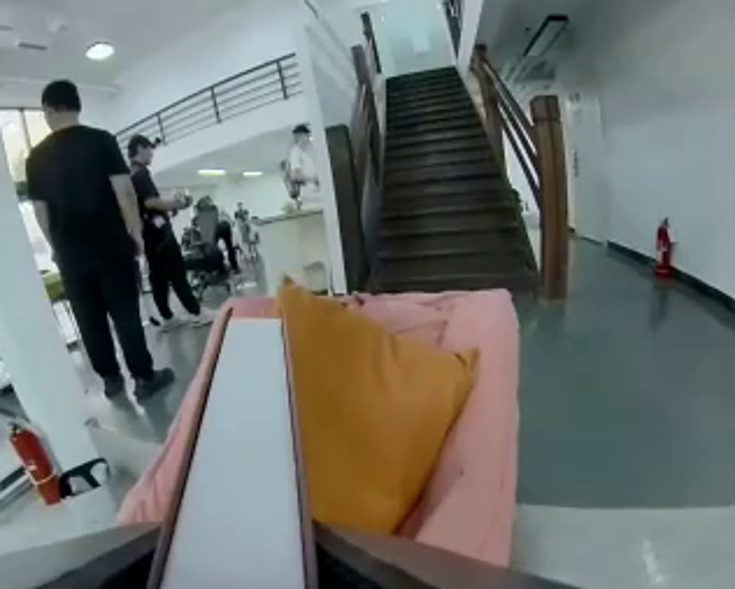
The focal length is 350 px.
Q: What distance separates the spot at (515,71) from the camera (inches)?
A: 173.5
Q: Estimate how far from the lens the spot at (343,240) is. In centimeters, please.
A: 252.5
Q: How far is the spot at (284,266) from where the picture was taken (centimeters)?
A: 245.8
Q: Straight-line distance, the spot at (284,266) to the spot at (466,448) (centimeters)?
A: 210.8
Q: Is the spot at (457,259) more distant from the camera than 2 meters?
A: yes
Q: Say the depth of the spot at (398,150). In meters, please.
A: 3.996
